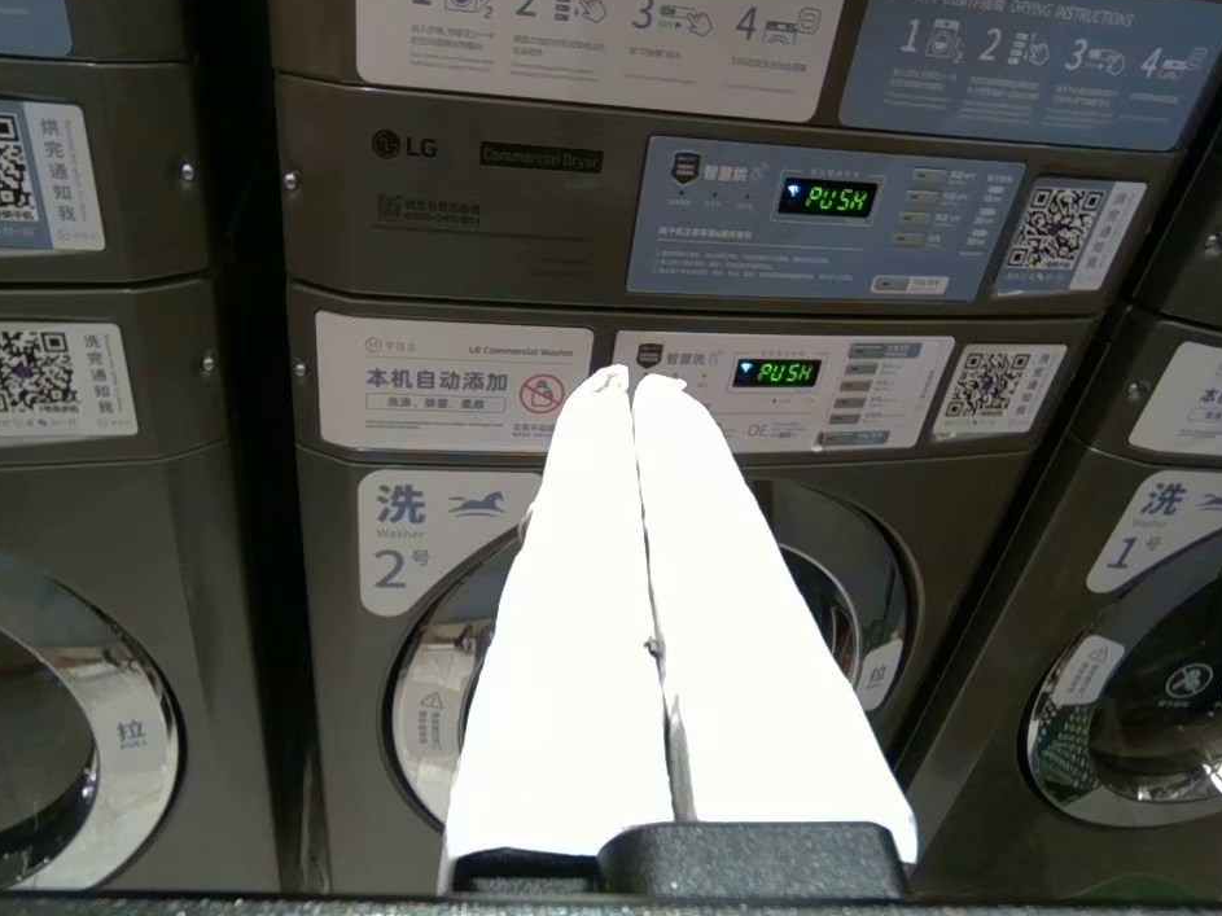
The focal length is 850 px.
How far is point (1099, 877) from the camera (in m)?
1.19
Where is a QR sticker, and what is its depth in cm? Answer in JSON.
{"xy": [1003, 373], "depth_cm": 70.2}
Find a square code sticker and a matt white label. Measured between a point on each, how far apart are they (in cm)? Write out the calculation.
Square code sticker: at (48, 382), depth ~ 56.7 cm
Matt white label: at (715, 49), depth ~ 50.6 cm
Difference across the image ~ 47.8 cm
Depth difference = 56.7 - 50.6 = 6.1 cm
Total distance = sqrt(difference across the image**2 + depth difference**2) = sqrt(47.8**2 + 6.1**2) = 48.2 cm
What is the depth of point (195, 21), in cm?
50.1
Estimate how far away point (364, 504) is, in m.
0.66
